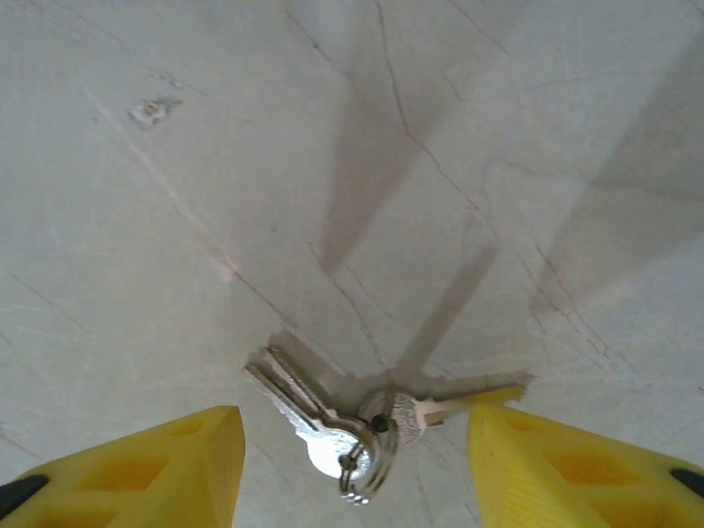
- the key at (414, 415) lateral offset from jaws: right: 1.5 cm
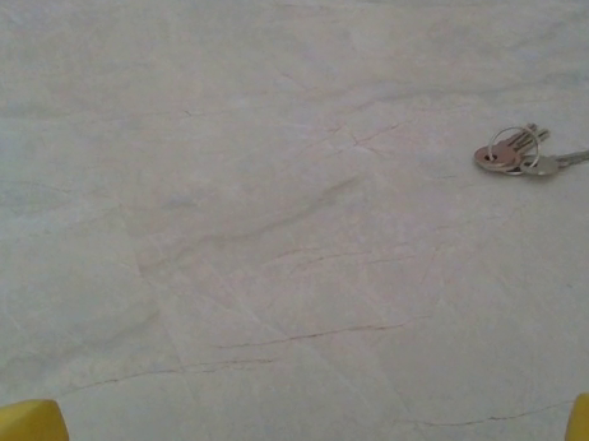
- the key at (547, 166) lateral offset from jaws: right: 9.8 cm
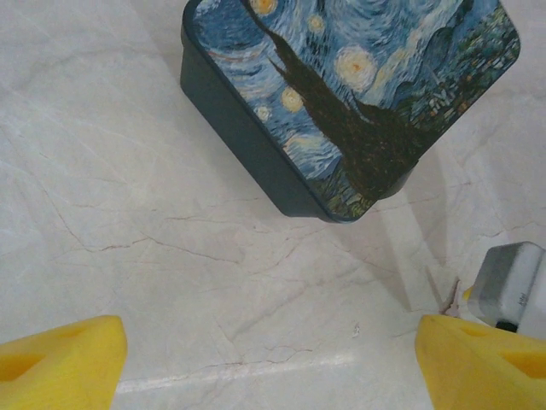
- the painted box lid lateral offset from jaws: right: 4.4 cm
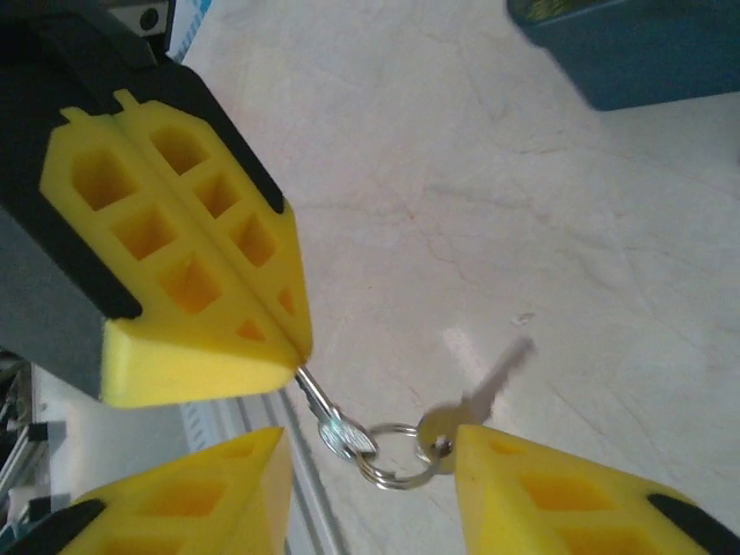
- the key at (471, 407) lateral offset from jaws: right: 5.0 cm
